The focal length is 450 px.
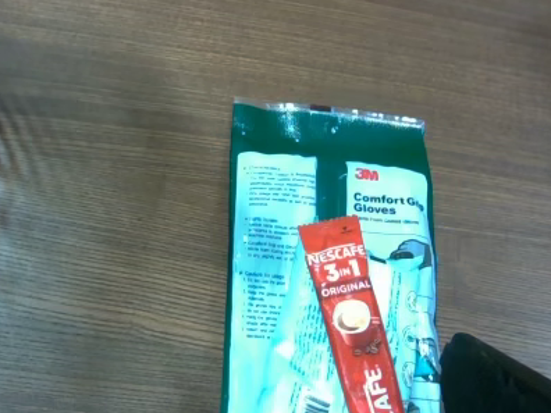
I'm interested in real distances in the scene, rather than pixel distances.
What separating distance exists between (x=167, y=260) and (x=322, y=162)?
0.389ft

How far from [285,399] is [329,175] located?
0.138m

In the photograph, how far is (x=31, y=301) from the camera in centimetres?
24.4

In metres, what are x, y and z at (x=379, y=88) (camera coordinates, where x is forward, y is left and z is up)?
(0.351, -0.076, 0.089)

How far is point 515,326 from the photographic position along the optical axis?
0.313 metres

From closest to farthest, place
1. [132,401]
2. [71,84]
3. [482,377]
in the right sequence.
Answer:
[482,377] → [132,401] → [71,84]

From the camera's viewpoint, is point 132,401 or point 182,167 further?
point 182,167

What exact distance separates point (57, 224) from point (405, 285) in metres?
0.214

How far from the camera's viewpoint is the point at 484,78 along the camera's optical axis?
0.378 meters

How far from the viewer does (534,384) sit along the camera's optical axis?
75 millimetres

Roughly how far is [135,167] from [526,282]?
27.1cm

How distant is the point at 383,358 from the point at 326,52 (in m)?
0.227

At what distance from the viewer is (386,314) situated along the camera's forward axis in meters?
0.274

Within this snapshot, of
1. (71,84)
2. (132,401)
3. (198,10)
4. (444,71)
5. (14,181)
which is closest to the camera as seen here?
(132,401)

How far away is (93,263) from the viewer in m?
0.260

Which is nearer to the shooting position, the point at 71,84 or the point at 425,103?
the point at 71,84

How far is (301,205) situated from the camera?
288 millimetres

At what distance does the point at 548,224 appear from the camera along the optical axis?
1.133 ft

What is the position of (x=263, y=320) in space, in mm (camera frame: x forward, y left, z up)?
(259, 7, -65)

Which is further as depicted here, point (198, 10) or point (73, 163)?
point (198, 10)

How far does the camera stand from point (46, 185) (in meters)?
0.267

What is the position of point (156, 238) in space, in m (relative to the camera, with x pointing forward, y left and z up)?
(0.274, 0.074, -0.020)

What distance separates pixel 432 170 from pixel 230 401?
0.210m
